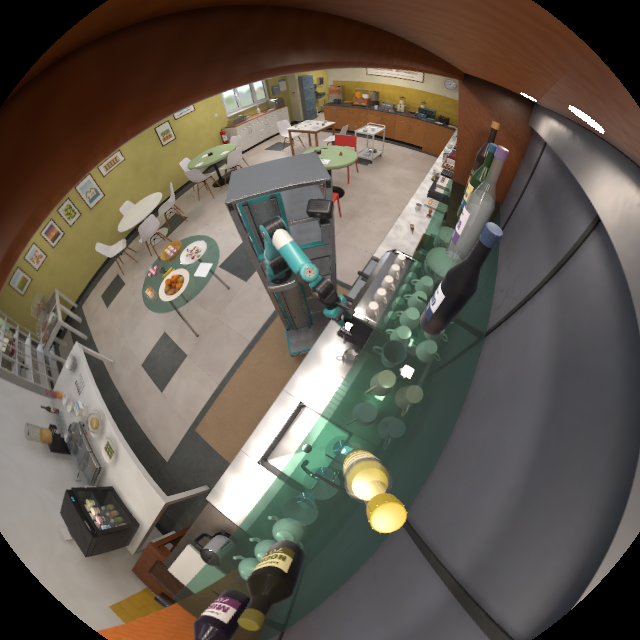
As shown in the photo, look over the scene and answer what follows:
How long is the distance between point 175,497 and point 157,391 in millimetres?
1410

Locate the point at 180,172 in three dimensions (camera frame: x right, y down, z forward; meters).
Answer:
(-3.425, -3.622, 4.140)

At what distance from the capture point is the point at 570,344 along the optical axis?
17.1 centimetres

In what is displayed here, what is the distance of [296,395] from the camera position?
4.059 feet

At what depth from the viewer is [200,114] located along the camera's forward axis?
349.2cm

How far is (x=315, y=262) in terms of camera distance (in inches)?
66.45

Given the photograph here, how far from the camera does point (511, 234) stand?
53.9cm

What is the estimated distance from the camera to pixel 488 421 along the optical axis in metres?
0.30

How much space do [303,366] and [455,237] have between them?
1032 millimetres

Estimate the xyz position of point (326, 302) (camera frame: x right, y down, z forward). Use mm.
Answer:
(24, -65, 863)

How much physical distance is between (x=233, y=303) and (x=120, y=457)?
2151 millimetres

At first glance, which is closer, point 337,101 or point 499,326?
point 499,326

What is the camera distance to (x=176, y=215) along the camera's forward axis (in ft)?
12.70

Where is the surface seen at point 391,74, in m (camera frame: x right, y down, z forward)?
(1.814, -6.229, 3.258)

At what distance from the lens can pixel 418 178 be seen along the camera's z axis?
12.217 feet

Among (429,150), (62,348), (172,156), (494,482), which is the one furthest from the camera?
(429,150)

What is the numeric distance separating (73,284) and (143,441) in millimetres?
4090

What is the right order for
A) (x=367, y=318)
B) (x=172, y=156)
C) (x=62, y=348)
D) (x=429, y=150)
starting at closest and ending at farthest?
(x=367, y=318), (x=62, y=348), (x=172, y=156), (x=429, y=150)

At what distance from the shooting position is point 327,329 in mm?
1402

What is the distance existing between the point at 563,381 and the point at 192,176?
199.43 inches

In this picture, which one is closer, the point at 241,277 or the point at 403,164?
the point at 241,277

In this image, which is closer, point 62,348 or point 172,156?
point 62,348

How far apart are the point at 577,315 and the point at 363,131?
16.482 feet
